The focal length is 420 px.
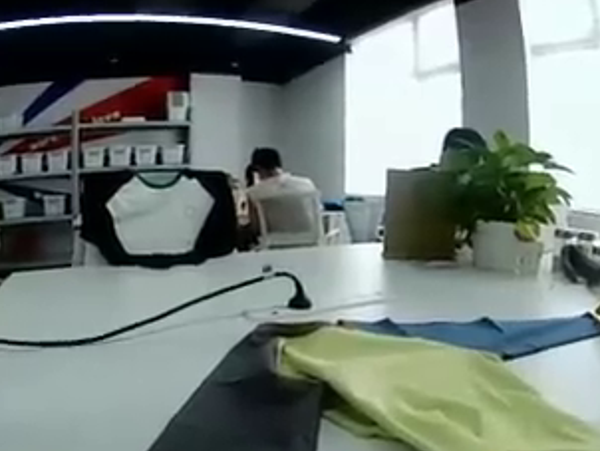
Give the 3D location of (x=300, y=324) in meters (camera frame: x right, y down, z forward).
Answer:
(0.002, 0.121, 0.500)

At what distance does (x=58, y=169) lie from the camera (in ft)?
14.394

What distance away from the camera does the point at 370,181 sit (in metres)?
4.274

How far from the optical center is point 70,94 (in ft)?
15.276

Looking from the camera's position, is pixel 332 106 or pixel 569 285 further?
pixel 332 106

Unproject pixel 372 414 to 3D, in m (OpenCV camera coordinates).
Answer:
(0.058, 0.145, 0.298)

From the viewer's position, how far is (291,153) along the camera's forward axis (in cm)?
572.6

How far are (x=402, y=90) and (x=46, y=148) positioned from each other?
4108 mm

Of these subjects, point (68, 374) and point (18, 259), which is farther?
point (18, 259)

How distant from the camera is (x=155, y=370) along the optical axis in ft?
1.339

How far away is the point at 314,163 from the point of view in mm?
5197

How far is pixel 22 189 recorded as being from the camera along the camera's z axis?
419.9 cm

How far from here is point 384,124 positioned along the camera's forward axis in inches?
160.59

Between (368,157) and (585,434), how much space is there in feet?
13.749

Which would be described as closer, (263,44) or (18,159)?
(18,159)

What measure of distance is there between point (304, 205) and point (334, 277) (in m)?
2.116

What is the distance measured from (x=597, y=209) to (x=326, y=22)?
3.255 meters

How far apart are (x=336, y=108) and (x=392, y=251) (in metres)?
3.893

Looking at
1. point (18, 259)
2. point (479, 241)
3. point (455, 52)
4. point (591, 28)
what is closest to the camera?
point (479, 241)

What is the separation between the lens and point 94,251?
41.20 inches

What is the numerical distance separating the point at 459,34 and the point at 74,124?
4.230 meters

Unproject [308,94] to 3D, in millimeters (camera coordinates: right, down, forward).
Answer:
(128, -1714, 5269)

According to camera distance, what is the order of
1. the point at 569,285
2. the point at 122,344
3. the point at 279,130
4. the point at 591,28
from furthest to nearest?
1. the point at 279,130
2. the point at 591,28
3. the point at 569,285
4. the point at 122,344
